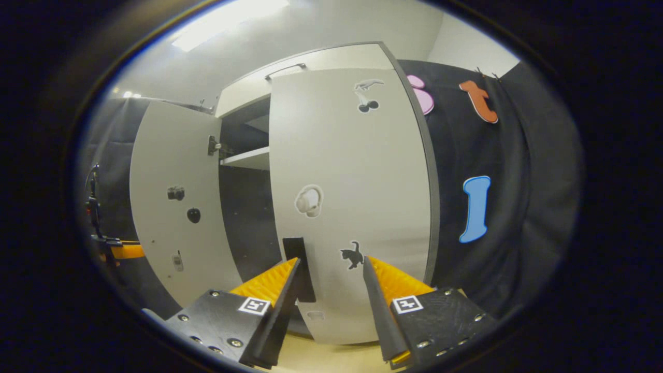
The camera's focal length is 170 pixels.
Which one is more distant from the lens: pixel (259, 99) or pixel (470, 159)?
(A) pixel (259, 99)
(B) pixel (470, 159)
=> (B)
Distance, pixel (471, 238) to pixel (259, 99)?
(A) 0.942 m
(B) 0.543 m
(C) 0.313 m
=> (A)
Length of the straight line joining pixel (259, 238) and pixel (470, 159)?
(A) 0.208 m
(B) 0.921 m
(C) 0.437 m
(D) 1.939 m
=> (B)
